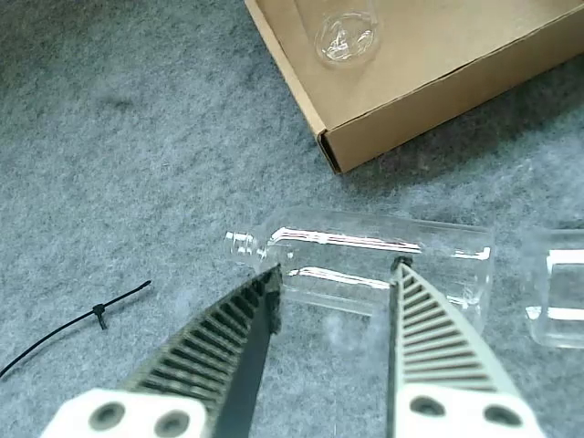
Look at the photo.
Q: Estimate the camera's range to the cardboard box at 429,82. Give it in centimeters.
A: 16.3
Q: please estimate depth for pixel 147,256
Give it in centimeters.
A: 23.2
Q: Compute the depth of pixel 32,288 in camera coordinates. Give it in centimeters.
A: 25.0
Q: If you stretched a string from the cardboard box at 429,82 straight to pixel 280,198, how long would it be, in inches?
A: 3.6
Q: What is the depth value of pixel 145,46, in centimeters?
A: 28.7
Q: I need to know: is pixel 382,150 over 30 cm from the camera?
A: no
